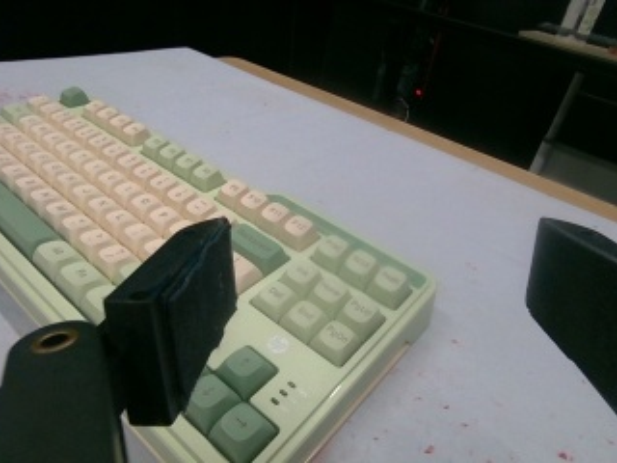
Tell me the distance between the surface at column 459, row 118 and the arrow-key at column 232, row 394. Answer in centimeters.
195.0
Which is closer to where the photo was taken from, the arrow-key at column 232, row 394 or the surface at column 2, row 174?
arrow-key at column 232, row 394
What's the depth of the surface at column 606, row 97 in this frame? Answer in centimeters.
135.5
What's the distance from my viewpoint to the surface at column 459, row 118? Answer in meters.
1.880
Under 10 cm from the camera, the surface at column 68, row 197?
no
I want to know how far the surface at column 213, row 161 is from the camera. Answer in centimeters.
38.9
